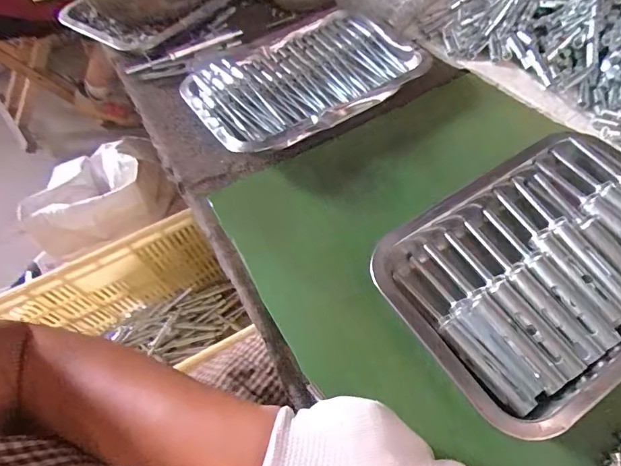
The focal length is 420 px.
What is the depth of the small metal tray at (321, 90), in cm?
48.9
